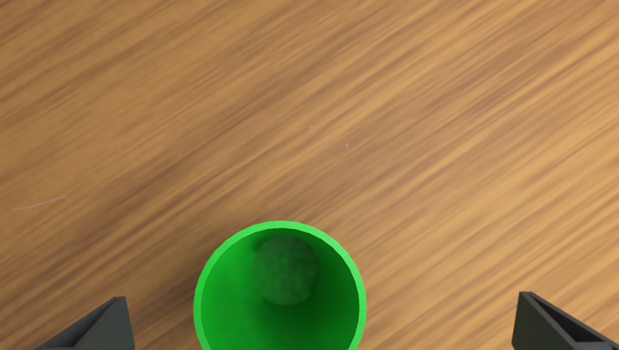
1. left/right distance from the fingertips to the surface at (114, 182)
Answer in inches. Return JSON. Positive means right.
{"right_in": -5.3}
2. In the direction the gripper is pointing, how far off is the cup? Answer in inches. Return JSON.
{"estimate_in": 5.6}
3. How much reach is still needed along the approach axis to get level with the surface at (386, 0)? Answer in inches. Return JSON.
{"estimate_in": 8.8}
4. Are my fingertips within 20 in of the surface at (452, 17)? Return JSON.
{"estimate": true}
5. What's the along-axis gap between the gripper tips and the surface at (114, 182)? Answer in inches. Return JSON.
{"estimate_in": 6.6}
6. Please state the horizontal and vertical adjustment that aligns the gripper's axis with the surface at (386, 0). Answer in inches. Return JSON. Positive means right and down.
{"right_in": 1.9, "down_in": -3.7}
